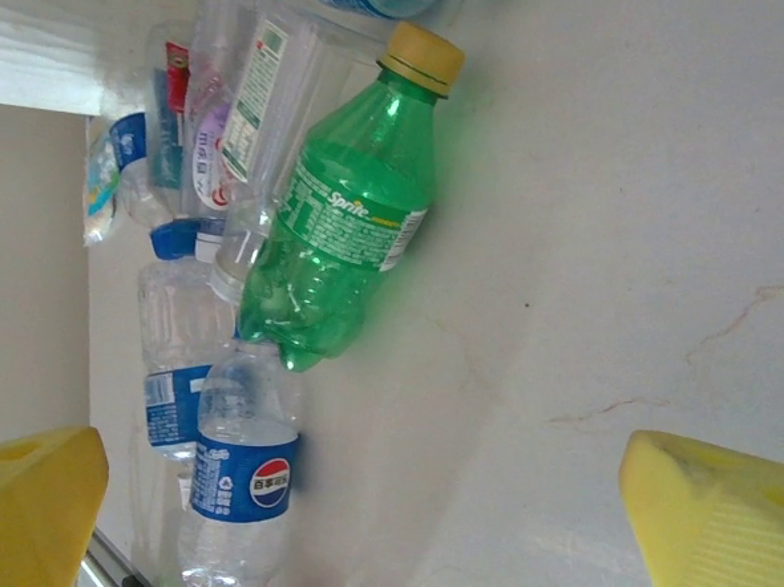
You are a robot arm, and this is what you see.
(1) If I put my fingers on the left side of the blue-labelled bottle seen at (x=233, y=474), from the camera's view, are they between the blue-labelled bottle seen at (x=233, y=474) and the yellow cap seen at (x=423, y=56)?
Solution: no
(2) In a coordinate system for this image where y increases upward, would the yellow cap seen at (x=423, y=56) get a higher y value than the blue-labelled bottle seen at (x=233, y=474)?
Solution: yes
